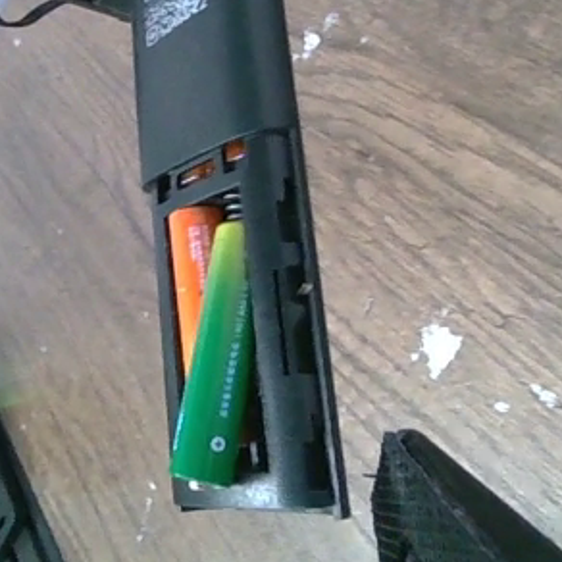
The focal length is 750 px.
the green battery maximum length - 4.2 cm
camera range to the green battery - 11.8 cm
